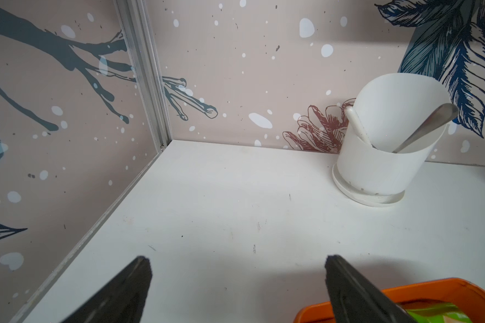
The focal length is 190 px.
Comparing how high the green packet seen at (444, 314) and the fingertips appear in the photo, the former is lower.
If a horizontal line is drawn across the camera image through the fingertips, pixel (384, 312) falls below it.
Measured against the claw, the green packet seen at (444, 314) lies right.
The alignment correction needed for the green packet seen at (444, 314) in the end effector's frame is 0.20 meters right and 0.12 meters down.
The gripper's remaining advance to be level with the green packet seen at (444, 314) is 0.03 meters.
